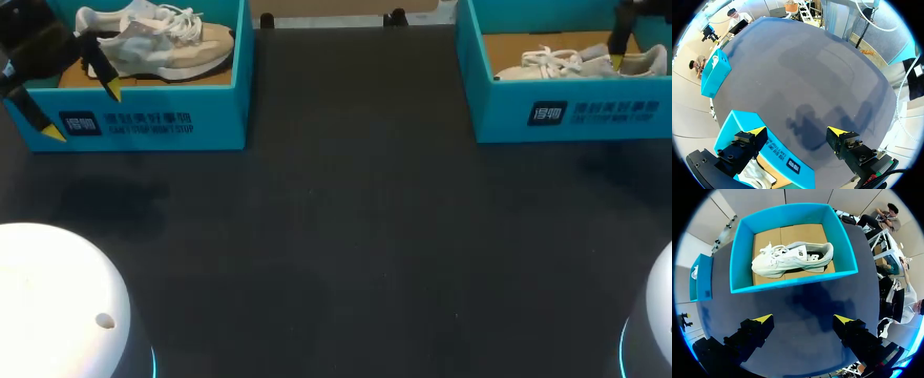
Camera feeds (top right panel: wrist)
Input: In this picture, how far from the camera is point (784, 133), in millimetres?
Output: 303 mm
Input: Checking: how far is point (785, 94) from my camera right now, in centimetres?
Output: 33.9 cm
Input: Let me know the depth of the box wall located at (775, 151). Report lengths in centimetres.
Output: 21.4 cm
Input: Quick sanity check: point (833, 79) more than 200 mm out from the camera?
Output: yes
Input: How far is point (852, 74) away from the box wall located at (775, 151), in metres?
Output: 0.441 m
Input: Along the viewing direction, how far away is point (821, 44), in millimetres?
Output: 380 mm
